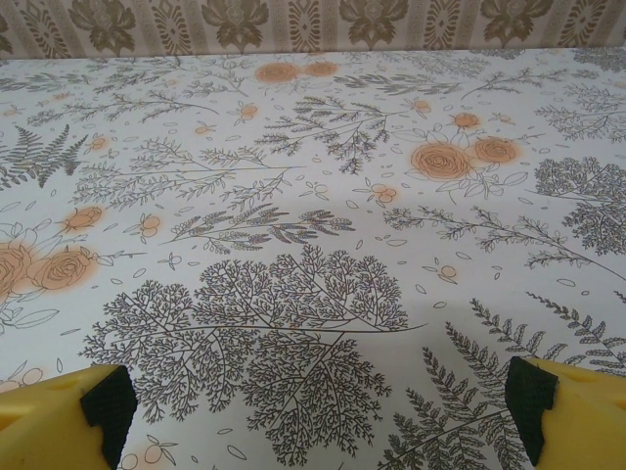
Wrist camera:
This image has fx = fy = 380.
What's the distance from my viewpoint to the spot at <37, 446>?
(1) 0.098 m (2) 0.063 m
(2) 0.063 m
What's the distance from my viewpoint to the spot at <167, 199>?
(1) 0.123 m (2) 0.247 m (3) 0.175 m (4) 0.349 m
(2) 0.247 m
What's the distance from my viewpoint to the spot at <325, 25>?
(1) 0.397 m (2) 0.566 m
(1) 0.397 m
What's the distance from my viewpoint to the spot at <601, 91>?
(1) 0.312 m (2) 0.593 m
(1) 0.312 m
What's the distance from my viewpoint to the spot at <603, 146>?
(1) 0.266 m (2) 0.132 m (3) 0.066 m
(1) 0.266 m
